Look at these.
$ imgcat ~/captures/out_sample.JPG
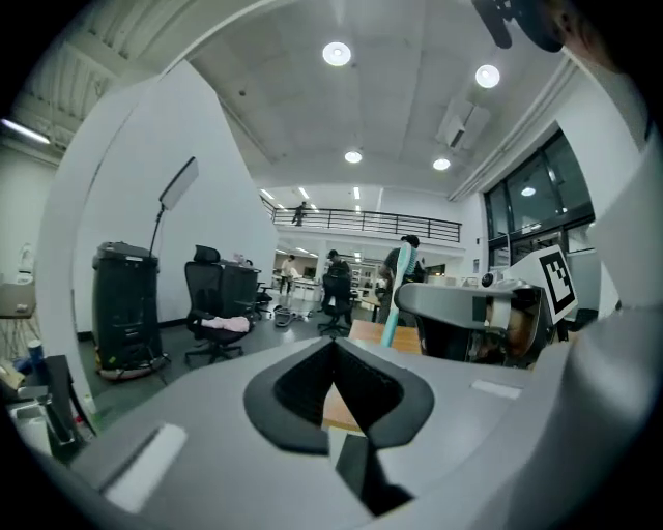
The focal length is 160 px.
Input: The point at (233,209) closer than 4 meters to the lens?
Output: Yes.
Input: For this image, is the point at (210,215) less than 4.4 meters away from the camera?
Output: Yes.
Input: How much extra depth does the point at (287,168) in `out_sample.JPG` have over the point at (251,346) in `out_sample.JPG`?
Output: 4.28 meters.
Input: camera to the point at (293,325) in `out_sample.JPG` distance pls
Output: 2.96 meters.
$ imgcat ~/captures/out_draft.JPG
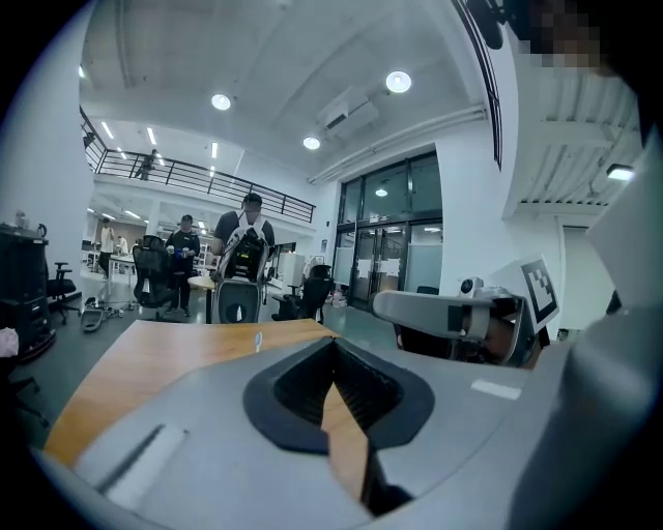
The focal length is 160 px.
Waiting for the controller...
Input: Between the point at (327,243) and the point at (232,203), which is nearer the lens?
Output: The point at (232,203).
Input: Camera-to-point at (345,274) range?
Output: 5.07 meters.
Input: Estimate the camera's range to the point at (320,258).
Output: 5.44 meters.
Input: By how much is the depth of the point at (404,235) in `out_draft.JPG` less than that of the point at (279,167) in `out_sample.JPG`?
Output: 2.48 meters.
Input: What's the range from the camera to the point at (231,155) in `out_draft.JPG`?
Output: 5.06 meters.
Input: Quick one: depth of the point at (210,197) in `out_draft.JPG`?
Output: 3.63 meters.
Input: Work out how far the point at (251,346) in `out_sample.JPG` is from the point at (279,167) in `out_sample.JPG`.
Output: 7.03 meters.
